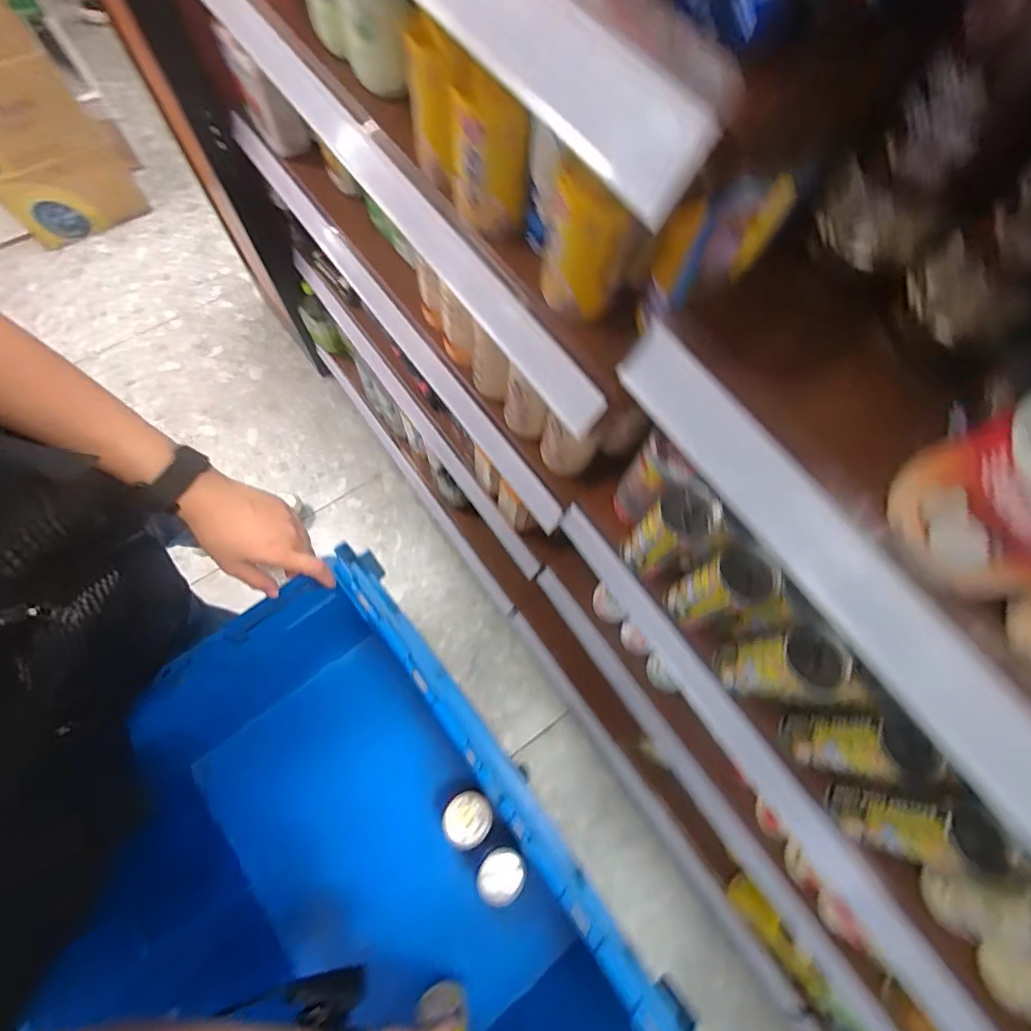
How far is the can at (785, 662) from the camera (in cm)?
44.5
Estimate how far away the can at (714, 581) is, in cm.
46.6
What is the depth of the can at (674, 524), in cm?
48.0
